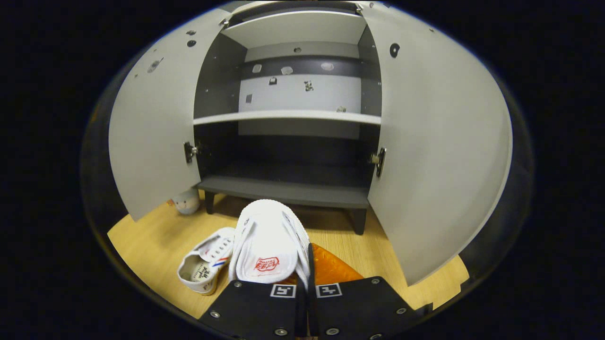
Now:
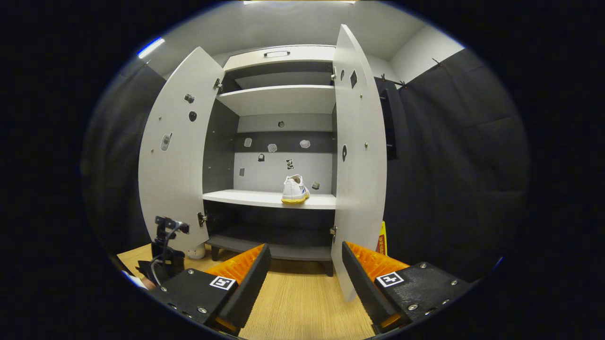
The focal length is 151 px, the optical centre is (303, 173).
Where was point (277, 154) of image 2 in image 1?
[292, 77]
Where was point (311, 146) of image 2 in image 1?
[335, 68]
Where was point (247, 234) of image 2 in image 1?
[254, 173]
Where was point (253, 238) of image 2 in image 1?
[261, 177]
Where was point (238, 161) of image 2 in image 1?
[245, 88]
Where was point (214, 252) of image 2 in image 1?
[208, 201]
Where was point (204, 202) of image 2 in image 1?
[195, 128]
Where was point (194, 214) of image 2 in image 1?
[180, 145]
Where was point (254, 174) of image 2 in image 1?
[264, 99]
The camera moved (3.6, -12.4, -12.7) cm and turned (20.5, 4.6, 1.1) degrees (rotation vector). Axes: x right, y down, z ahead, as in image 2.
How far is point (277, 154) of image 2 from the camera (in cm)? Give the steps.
In image 1: (292, 77)
Lens distortion: too large to triangulate
Depth ≈ 72.2 cm
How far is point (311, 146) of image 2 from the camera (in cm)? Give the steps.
In image 1: (335, 68)
Lens distortion: too large to triangulate
Depth ≈ 71.5 cm
